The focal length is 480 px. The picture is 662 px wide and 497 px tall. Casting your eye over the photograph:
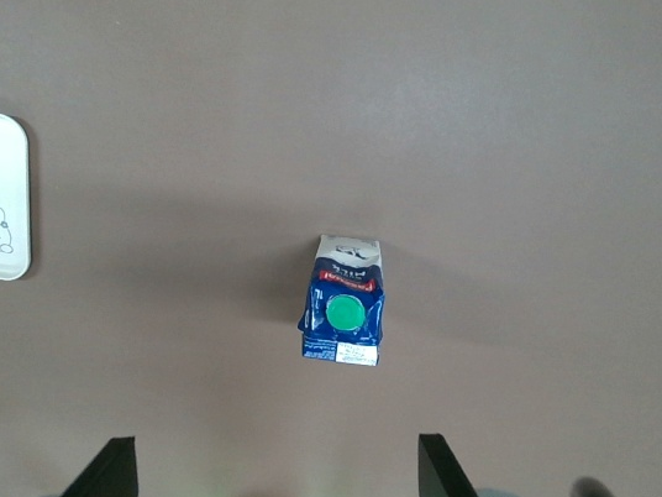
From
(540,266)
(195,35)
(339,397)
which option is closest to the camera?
(195,35)

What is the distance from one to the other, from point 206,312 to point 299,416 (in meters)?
0.201

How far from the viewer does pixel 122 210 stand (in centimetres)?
62.1

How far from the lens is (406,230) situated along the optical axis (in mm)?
619

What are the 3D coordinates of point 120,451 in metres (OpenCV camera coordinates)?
(-0.061, 0.059, 0.132)

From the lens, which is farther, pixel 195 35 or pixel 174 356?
pixel 174 356

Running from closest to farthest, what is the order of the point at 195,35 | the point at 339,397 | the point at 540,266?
the point at 195,35
the point at 540,266
the point at 339,397

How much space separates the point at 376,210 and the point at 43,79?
449 mm

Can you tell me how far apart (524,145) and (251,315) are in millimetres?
409

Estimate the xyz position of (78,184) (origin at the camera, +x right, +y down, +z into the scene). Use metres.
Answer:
(-0.333, -0.084, 0.615)

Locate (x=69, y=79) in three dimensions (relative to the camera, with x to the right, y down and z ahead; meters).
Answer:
(-0.327, -0.211, 0.588)

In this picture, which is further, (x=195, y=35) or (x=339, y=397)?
(x=339, y=397)

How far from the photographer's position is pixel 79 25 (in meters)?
0.575

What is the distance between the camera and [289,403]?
0.674 m

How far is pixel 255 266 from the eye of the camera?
0.633m

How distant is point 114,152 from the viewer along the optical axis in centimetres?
60.6

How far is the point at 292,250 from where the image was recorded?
62.8 centimetres

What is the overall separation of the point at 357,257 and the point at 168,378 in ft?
1.133

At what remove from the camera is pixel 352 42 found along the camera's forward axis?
1.880ft

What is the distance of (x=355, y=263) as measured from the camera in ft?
1.695

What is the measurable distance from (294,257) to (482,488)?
0.442m

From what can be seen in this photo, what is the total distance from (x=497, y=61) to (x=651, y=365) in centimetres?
44.9

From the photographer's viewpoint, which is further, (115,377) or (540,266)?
(115,377)
